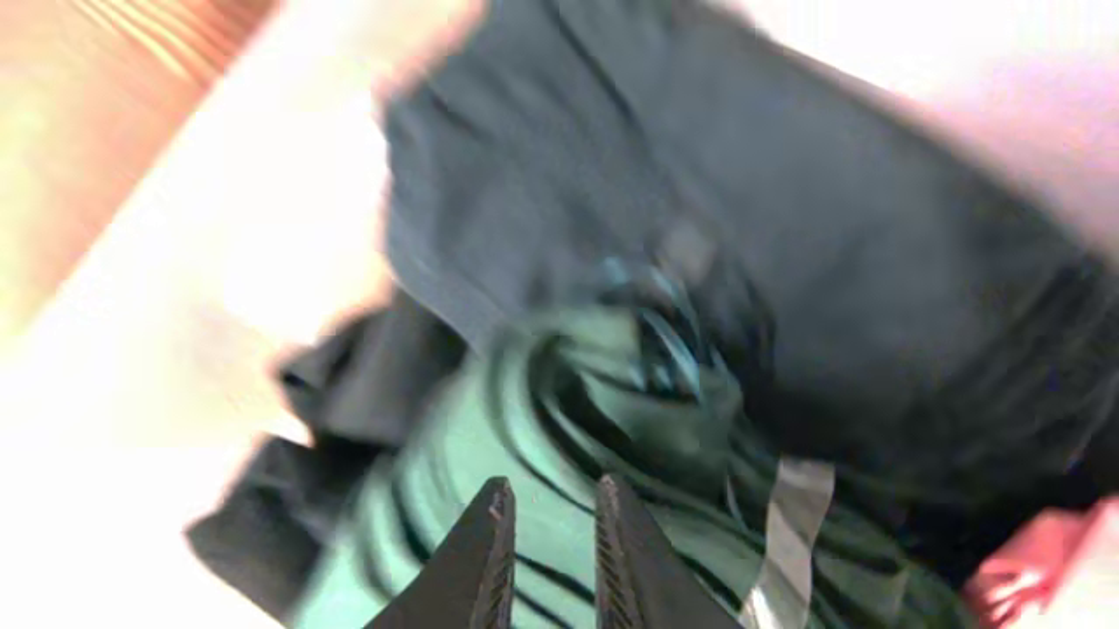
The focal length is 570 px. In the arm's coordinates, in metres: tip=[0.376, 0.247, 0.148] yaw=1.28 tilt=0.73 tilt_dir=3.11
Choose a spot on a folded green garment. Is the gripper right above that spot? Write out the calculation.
Folded green garment: at (437, 472)
Going straight down, the gripper lands at: (639, 490)
Offset right in the picture ≈ -0.035 m
Offset up in the picture ≈ 0.007 m
Picture right, in the arm's axes = (cos(yaw), sin(yaw)) = (cos(1.28), sin(1.28)) = (0.287, 0.958)
Picture up, in the arm's axes = (-sin(yaw), cos(yaw)) = (-0.958, 0.287)
Move = offset right · picture right + offset up · picture up = -0.035 · (0.287, 0.958) + 0.007 · (-0.958, 0.287) = (-0.017, -0.032) m
New position = tip + move = (0.376, 0.247) + (-0.017, -0.032) = (0.359, 0.215) m
Length of the move = √((-0.017)² + (-0.032)²) = 0.036 m
Lined up (within 0.02 m)? 0.036 ≥ 0.02, so no
